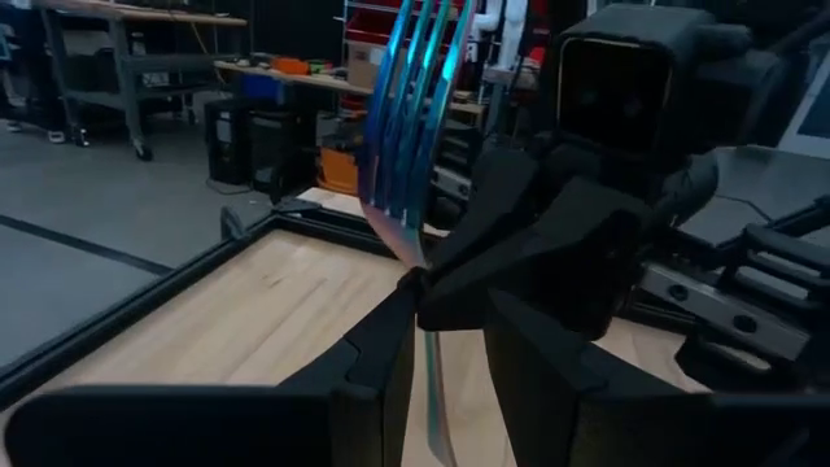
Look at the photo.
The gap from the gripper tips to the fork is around 4cm.
